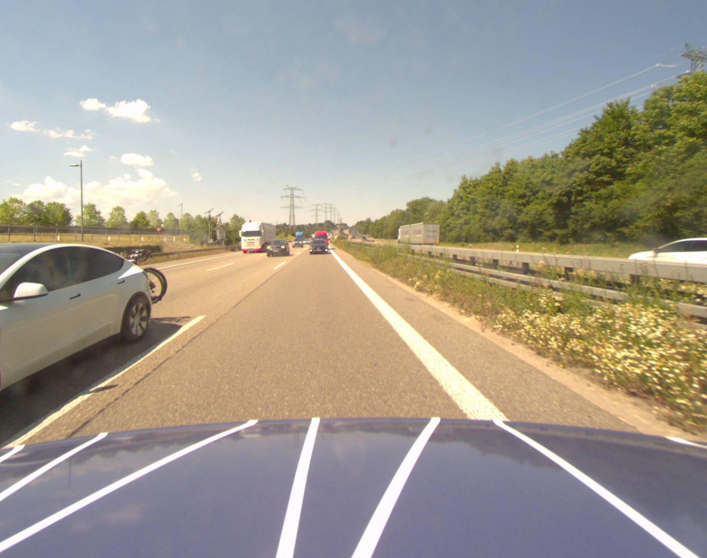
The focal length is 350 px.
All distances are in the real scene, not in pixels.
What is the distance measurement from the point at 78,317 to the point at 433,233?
52.8m

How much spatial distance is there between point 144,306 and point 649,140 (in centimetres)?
4605

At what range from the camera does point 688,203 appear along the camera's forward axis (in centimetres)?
2750

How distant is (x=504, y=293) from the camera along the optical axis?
8.02m

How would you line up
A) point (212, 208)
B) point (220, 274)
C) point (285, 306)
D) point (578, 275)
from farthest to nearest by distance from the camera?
point (212, 208)
point (220, 274)
point (285, 306)
point (578, 275)

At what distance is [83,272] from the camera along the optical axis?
14.3ft

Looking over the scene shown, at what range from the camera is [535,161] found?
5060cm

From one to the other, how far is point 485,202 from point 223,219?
44204mm

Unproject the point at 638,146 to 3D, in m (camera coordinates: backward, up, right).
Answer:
(-39.89, 14.36, 29.92)

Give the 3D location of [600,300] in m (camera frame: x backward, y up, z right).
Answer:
(-5.72, -0.28, 3.59)

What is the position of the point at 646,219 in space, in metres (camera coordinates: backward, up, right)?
(-31.27, 5.02, 23.57)

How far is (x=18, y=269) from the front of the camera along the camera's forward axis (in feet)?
11.7

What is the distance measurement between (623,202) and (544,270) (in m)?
32.4

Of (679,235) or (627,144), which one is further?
(627,144)

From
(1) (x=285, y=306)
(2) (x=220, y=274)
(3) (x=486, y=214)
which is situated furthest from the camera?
(3) (x=486, y=214)

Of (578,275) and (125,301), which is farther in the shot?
(578,275)

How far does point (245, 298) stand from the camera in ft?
32.9

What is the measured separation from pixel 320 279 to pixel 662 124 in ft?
136

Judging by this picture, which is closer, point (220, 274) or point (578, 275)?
point (578, 275)

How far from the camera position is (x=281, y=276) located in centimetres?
1554

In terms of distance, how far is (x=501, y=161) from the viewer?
59865mm

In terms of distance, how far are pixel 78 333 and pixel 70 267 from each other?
843 mm

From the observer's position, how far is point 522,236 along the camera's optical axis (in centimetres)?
5034
